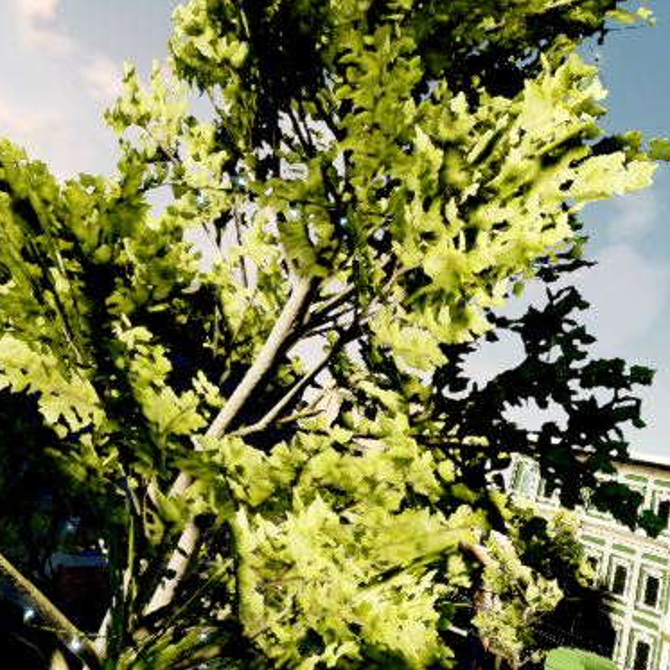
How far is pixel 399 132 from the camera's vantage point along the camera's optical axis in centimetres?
480

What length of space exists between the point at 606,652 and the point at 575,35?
3115 centimetres

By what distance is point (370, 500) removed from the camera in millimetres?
4596

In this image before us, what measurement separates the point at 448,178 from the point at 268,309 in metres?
4.10

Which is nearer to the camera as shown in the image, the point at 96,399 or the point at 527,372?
the point at 527,372

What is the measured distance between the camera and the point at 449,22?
6.02m

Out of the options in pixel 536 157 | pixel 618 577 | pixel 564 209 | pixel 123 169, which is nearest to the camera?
pixel 536 157

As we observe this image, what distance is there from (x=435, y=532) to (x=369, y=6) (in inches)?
218

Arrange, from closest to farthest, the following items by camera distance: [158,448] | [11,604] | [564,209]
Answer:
[158,448]
[564,209]
[11,604]

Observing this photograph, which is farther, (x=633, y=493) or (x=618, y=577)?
(x=618, y=577)

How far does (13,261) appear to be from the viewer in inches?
161

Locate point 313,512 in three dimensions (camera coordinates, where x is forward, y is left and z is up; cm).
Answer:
(403, 13, -118)

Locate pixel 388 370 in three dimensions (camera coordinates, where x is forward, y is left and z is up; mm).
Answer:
(9181, -887, -524)

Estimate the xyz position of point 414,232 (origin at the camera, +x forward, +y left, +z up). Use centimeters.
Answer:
(403, -58, 75)

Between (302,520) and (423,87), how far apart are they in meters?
7.57

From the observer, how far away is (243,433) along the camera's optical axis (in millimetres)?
6155

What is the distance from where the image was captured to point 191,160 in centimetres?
965

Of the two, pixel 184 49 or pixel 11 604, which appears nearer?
pixel 184 49

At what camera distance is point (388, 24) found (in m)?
6.23

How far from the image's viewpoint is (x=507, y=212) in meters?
4.45

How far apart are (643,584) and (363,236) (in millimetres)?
31966

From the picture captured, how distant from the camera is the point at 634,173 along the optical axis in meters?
3.73

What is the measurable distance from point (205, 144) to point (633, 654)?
3146 centimetres
